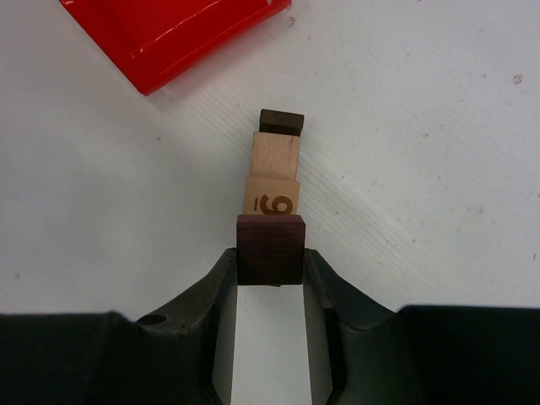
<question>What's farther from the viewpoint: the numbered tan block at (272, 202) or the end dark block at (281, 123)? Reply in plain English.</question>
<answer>The end dark block is more distant.</answer>
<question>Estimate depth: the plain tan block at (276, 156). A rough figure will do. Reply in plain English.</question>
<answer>Close to 21 cm.</answer>
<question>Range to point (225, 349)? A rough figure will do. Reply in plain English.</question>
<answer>That's 8 cm.</answer>
